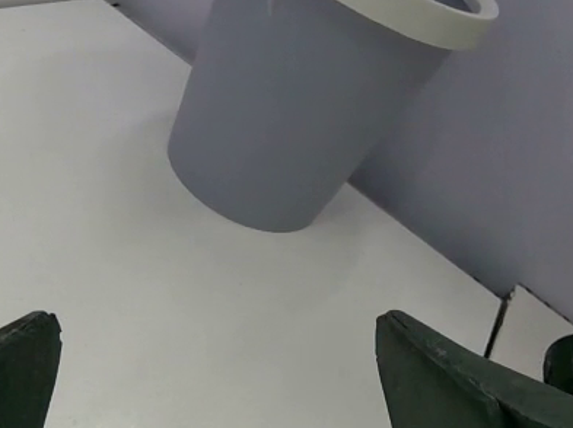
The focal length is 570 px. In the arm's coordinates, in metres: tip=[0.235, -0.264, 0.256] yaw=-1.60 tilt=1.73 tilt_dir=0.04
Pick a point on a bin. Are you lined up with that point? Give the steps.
Bin: pixel (318, 47)
Going straight down, the gripper lands: below the picture
Error right in the picture ≈ 0.088 m
Error up in the picture ≈ 0.356 m
Picture right, in the arm's axes = (cos(yaw), sin(yaw)) = (cos(-1.60), sin(-1.60)) = (-0.029, -1.000)
Picture up, in the arm's axes = (-sin(yaw), cos(yaw)) = (1.000, -0.029)
Move = error right · picture right + error up · picture up = 0.088 · (-0.029, -1.000) + 0.356 · (1.000, -0.029) = (0.353, -0.098) m
Goal = tip + move = (0.235, -0.264) + (0.353, -0.098) = (0.588, -0.362) m
Length of the move = √(0.353² + (-0.098)²) = 0.366 m
Lined up (within 0.02 m)? 0.366 ≥ 0.02, so no
